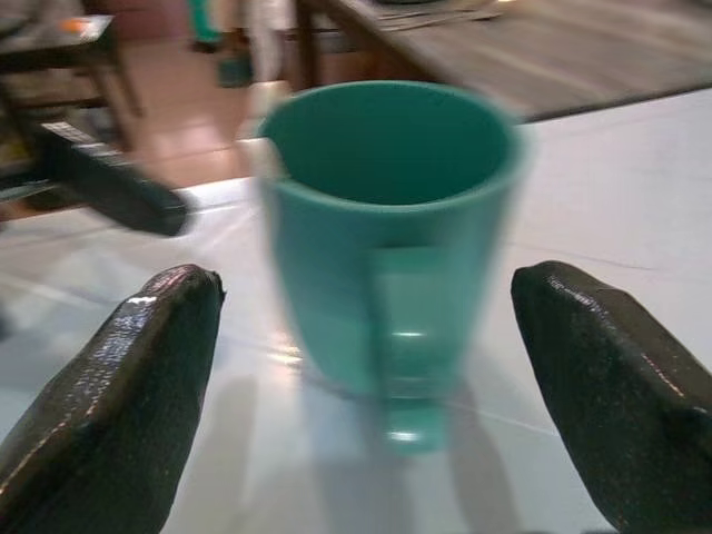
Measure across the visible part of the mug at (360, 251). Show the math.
True size ~ 10.0 cm
Edges: (324, 375), (411, 82)
Apparent size = sqrt((411 - 324)**2 + (375 - 82)**2) = 306 px
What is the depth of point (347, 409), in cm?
16.7
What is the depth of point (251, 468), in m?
0.153
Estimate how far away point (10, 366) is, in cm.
18.7
